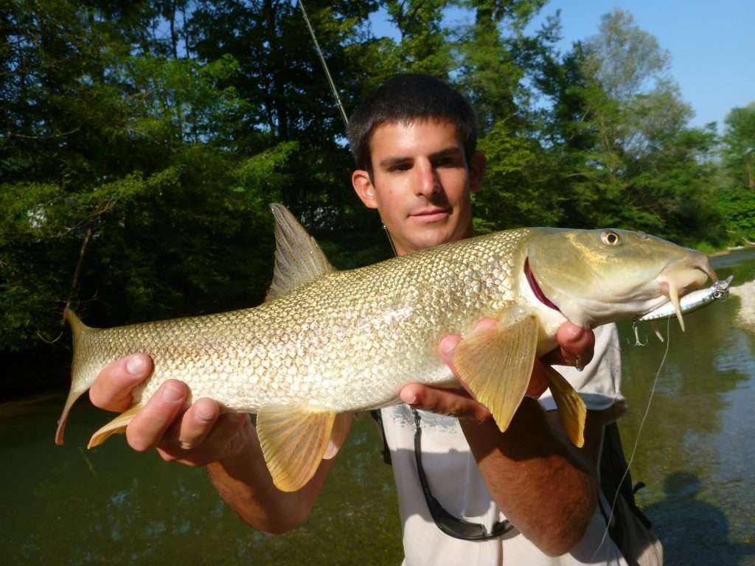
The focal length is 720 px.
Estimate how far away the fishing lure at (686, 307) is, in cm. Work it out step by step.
Edge pixels: (634, 335), (732, 281)
Actual span: about 11.1 cm
Span in the image = sqrt((732 - 634)^2 + (335 - 281)^2) = 112 px
Distance from the camera = focal length * actual span / span in the image = 720 * 11.1 / 112 = 71.4 cm
